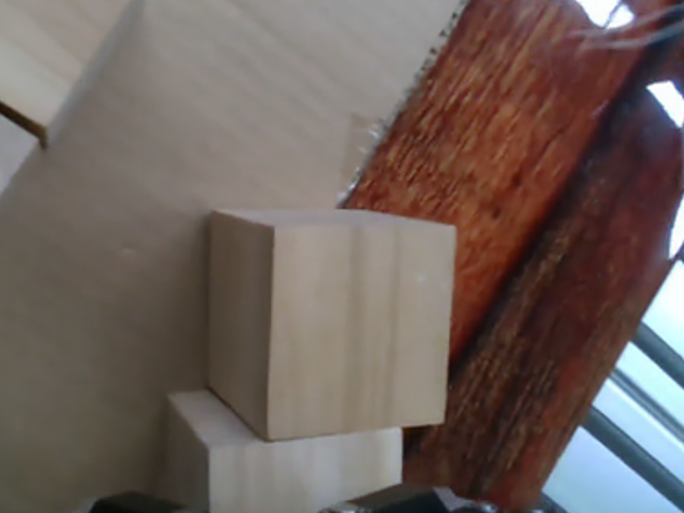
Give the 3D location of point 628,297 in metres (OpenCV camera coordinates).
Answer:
(0.114, 0.017, 0.340)

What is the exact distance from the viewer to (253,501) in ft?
0.74

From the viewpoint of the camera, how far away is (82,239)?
26.1cm

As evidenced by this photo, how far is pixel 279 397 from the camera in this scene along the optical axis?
0.738 feet

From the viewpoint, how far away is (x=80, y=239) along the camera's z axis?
0.856ft

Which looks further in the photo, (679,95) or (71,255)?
(679,95)

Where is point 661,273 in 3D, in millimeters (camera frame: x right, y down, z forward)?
(129, 7, 345)

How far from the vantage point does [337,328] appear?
0.756 ft

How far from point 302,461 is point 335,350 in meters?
0.03

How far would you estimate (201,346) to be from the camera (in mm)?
277

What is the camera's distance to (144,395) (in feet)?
0.89

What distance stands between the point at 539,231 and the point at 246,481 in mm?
160

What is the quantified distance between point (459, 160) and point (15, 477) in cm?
19.1

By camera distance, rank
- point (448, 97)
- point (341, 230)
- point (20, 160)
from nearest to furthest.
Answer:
point (20, 160), point (341, 230), point (448, 97)

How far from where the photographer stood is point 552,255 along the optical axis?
327 millimetres

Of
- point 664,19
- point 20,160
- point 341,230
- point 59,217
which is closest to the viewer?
point 20,160

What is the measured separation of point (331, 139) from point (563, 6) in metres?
0.11

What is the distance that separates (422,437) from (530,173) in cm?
10.8

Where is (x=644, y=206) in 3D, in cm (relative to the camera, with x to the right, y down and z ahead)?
(12.0, -2.0, 34.0)

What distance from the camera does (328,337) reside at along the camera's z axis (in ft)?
0.75

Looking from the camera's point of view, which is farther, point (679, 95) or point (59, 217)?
point (679, 95)

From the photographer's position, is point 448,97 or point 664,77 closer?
point 448,97

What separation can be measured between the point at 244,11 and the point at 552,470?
21.1 cm
